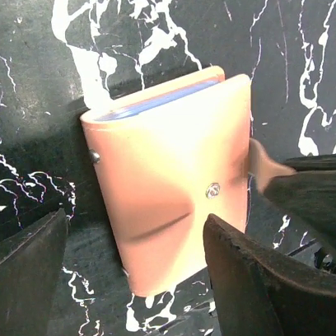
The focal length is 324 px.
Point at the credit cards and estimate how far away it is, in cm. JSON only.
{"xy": [155, 100], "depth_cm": 13.6}
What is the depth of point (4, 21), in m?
0.11
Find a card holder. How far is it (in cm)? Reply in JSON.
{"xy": [167, 180], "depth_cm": 14.2}
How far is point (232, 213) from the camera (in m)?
0.18
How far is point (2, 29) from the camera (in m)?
0.11
